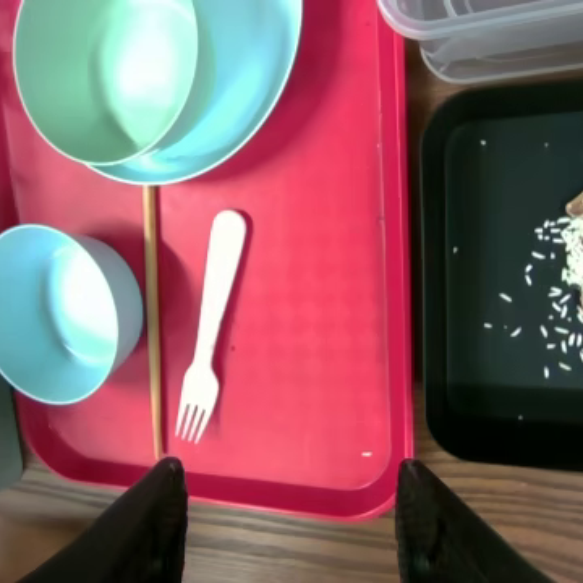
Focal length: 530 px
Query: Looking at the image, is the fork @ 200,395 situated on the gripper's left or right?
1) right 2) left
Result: 2
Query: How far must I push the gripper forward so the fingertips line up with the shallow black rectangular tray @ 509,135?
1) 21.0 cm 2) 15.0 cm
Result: 1
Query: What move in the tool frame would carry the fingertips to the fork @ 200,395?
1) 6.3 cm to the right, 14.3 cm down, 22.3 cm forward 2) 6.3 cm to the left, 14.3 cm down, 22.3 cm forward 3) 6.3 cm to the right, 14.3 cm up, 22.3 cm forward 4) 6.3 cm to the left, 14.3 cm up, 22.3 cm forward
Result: 2
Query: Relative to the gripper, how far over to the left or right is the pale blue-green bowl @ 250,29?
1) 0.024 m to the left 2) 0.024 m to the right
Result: 1
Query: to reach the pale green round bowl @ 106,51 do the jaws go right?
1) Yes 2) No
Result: 2
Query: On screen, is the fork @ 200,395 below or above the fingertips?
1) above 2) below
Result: 1
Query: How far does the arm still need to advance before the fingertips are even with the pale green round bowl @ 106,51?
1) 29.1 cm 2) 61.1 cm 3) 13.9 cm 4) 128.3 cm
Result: 1
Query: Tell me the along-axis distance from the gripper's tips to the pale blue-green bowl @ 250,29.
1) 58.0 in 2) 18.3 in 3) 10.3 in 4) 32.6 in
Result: 3
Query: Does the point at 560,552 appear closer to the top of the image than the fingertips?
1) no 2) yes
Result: 1
